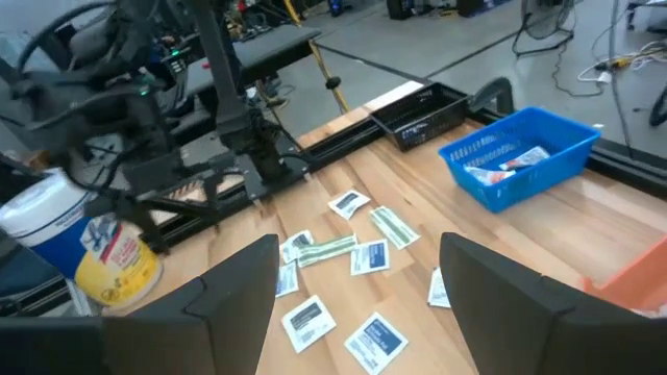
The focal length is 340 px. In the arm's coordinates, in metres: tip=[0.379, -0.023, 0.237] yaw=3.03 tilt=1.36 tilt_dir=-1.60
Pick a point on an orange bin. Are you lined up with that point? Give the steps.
Orange bin: at (636, 290)
Going straight down, the gripper lands: below the image
Error right in the image ≈ 0.174 m
Error up in the image ≈ 0.104 m
Image right, in the arm's axes = (cos(yaw), sin(yaw)) = (cos(3.03), sin(3.03)) = (-0.994, 0.111)
Image up, in the arm's axes = (-sin(yaw), cos(yaw)) = (-0.111, -0.994)
Move = error right × image right + error up × image up = 0.174 × (-0.994, 0.111) + 0.104 × (-0.111, -0.994) = (-0.184, -0.084) m
New position = tip + move = (0.379, -0.023) + (-0.184, -0.084) = (0.195, -0.107) m
Length of the move = √((-0.184)² + (-0.084)²) = 0.202 m
Lined up (within 0.02 m)? 0.202 ≥ 0.02, so no
